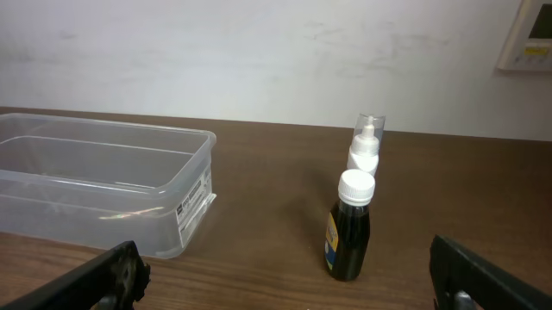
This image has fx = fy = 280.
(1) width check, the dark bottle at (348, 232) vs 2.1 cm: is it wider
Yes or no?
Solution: Yes
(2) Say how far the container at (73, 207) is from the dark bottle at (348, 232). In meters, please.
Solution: Around 0.270 m.
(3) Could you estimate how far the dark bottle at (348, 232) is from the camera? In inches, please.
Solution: I'd say 9.9 in.
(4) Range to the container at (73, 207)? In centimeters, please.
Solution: I'd say 27.9 cm.
